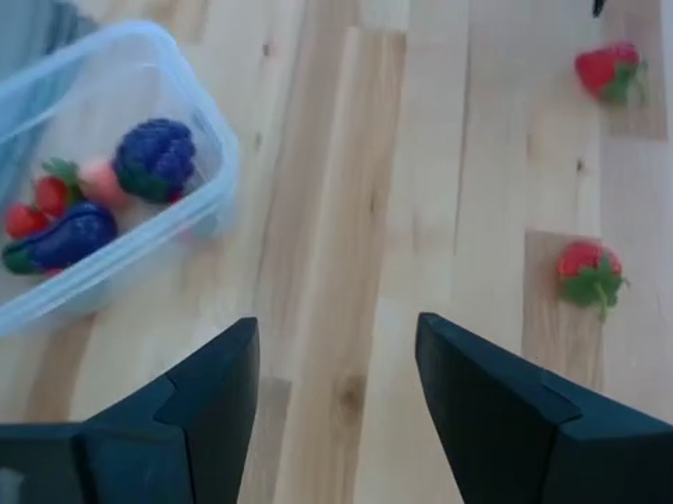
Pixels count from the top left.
<question>Does the small red fruit @ <25, 219> measure less than 1 centimeter from side to side?
[1] No [2] Yes</question>
<answer>1</answer>
<question>closest to cam between the small red fruit @ <25, 219> and the red strawberry @ <589, 266>?
[1] the red strawberry [2] the small red fruit</question>
<answer>1</answer>
<question>Distance, the red strawberry @ <589, 266> to the small red fruit @ <25, 219>?
[1] 66 centimeters [2] 34 centimeters</question>
<answer>2</answer>
